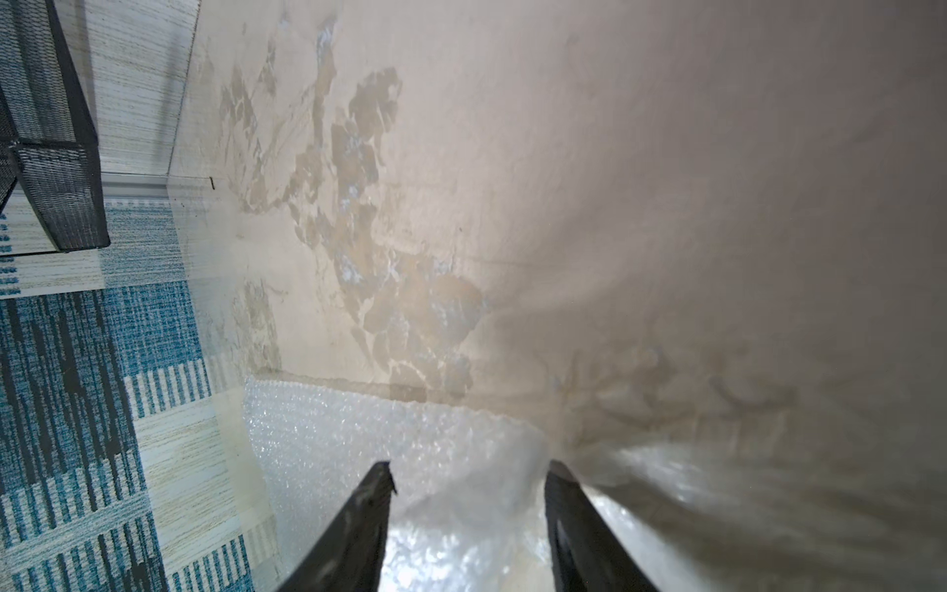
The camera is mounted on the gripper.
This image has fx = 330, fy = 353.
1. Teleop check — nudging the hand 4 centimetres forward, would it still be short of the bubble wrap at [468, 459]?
no
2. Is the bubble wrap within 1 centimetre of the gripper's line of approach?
no
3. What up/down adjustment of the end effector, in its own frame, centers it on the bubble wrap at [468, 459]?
2.3 centimetres down
